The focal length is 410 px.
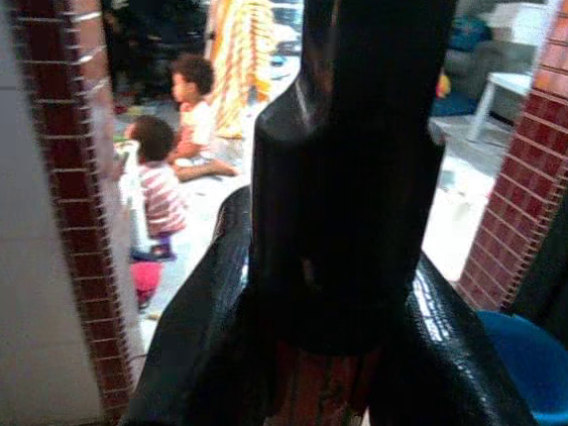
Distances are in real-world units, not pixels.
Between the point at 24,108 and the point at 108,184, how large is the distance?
183mm

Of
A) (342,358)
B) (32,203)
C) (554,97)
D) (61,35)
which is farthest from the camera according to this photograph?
(554,97)

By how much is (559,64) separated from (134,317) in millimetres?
1048

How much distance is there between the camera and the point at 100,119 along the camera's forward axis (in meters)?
0.620

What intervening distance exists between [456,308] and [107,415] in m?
1.038

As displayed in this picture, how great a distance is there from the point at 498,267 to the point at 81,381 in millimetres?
988

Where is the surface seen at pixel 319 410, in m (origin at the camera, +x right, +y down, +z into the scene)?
(0.006, 0.032, 0.068)

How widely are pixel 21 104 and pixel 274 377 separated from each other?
1.943ft

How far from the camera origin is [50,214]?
61.9 cm

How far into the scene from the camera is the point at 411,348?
0.059 meters

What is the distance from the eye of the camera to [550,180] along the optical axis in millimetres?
874

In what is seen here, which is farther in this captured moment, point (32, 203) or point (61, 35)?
point (32, 203)

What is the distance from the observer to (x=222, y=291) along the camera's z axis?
0.200 ft

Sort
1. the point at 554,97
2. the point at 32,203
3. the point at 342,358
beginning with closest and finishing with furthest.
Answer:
the point at 342,358
the point at 32,203
the point at 554,97

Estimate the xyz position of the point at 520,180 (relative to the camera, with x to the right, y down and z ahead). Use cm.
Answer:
(54.3, -7.6, 95.2)

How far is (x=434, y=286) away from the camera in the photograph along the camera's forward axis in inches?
2.60

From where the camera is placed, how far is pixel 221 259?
66 mm

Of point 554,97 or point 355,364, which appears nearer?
point 355,364

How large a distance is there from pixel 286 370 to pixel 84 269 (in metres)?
0.704

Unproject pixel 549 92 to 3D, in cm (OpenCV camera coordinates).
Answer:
(55.9, -25.4, 86.8)

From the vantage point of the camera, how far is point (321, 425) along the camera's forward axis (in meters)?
0.070

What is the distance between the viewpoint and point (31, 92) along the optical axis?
1.672 feet
